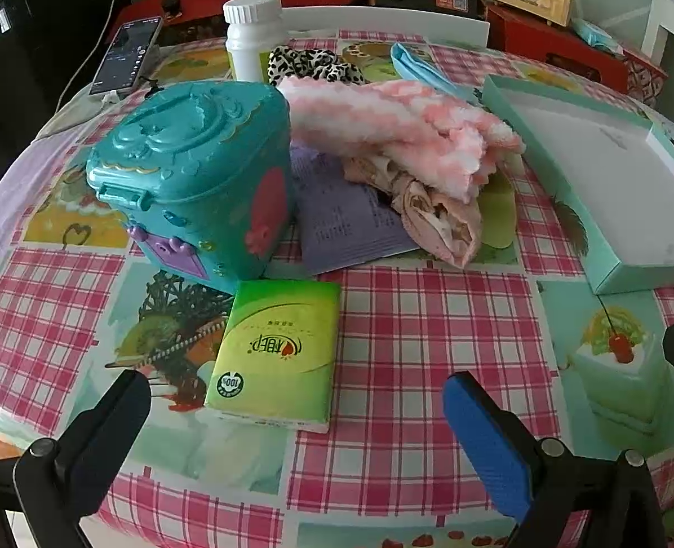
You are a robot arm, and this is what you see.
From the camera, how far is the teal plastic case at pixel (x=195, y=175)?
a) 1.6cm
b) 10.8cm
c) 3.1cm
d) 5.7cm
b
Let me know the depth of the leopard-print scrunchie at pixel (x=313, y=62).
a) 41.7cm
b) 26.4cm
b
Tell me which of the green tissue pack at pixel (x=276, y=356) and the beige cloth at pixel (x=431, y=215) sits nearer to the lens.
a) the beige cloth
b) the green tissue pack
b
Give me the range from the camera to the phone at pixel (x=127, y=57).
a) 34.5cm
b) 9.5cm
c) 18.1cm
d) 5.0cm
a
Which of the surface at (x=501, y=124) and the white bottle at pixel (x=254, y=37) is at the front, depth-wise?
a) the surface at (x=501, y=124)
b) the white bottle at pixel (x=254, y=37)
a
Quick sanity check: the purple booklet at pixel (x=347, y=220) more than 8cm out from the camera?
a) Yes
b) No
a
